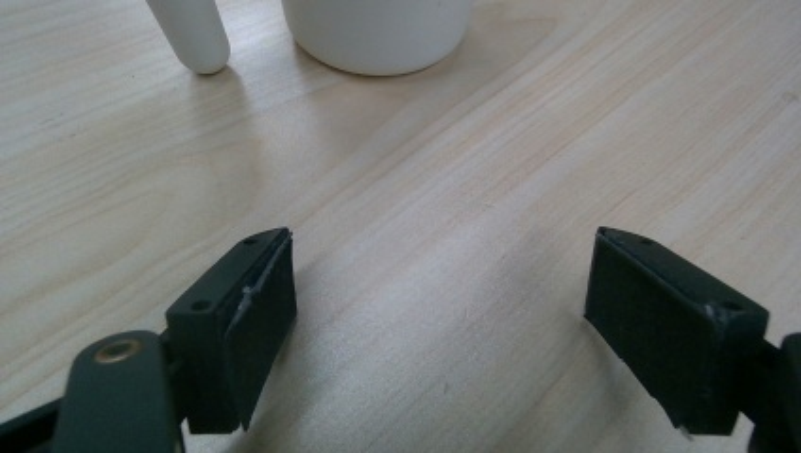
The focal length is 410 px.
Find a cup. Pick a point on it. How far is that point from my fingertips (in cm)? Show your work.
Where the fingertips would meet: pixel (435, 253), depth ~ 11.4 cm
Cup: pixel (371, 36), depth ~ 13.2 cm
Ahead = object depth - fingertip depth = 13.2 - 11.4 = 1.8 cm
Right of the fingertips ~ -1.9 cm
Down from the fingertips ~ -6.9 cm
Distance = sqrt(ahead**2 + right**2 + down**2) = sqrt(1.8**2 + (-1.9)**2 + (-6.9)**2) = 7.4 cm
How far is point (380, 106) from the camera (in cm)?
14.3
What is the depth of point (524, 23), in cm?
17.2
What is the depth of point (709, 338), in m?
0.061
